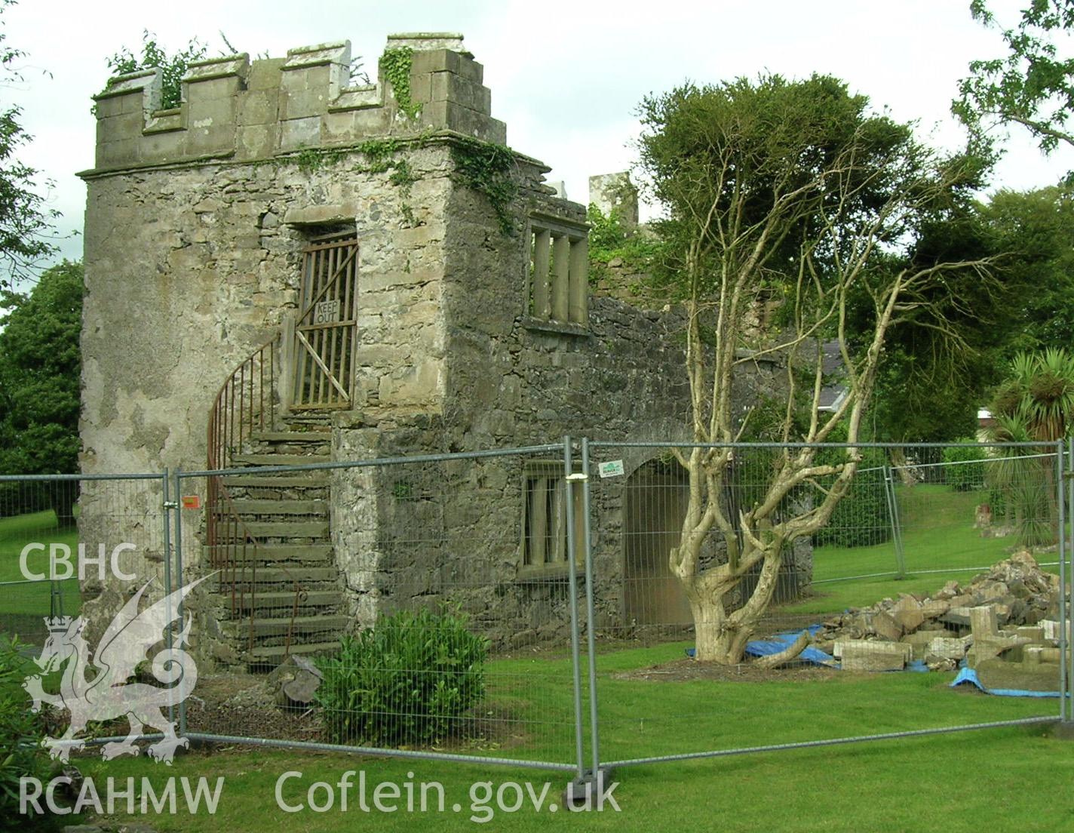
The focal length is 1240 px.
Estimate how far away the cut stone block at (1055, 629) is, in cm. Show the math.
Edges: (1037, 623), (1069, 623)
Actual size ≈ 27.1 cm
Size in the image = 1069 - 1037 = 32 px
Distance = focal length * actual size / size in the image = 1240 * 27.1 / 32 = 1050.1 cm
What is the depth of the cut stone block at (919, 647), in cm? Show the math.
Edges: (902, 642), (939, 632)
Actual size ≈ 35.7 cm
Size in the image = sqrt((939 - 902)^2 + (642 - 632)^2) = 38 px
Distance = focal length * actual size / size in the image = 1240 * 35.7 / 38 = 1164.9 cm
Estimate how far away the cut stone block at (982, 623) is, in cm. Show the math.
Edges: (984, 605), (984, 639)
Actual size ≈ 30.7 cm
Size in the image = 639 - 605 = 34 px
Distance = focal length * actual size / size in the image = 1240 * 30.7 / 34 = 1119.6 cm
